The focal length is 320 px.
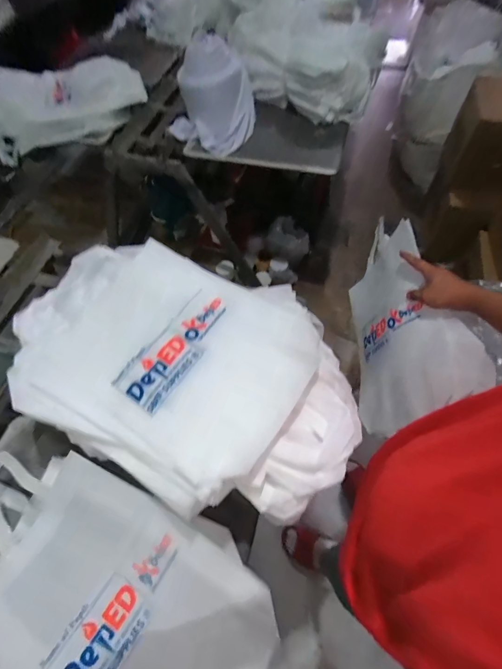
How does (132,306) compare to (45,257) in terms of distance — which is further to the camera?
(45,257)

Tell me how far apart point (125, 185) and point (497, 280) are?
1851mm

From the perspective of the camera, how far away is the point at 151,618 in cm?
48.6

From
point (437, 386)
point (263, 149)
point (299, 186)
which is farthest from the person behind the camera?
point (299, 186)

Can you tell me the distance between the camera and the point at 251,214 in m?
1.699

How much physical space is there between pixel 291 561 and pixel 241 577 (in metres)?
0.839

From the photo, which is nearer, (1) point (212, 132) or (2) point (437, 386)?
(2) point (437, 386)

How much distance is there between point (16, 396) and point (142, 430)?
0.702 feet

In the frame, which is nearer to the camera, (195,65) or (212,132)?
(195,65)

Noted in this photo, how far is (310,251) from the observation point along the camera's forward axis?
185.7 cm

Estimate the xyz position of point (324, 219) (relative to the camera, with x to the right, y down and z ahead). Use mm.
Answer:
(380, -593, 1660)

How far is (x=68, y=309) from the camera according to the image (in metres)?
0.627

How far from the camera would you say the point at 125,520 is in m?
0.514

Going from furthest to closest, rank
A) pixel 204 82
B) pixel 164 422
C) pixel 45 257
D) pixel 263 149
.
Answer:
pixel 263 149
pixel 204 82
pixel 45 257
pixel 164 422

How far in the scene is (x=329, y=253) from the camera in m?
1.863

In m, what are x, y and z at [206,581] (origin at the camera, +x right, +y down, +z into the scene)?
(-0.068, 0.380, 0.492)

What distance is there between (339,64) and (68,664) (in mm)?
1648

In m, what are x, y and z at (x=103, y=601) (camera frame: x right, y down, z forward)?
(-0.226, 0.410, 0.491)

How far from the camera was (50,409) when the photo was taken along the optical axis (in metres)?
0.517

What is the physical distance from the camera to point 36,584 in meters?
0.484

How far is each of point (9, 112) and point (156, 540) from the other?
151.3cm

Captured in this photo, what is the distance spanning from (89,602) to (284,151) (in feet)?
4.233

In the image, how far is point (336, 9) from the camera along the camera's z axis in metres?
1.512
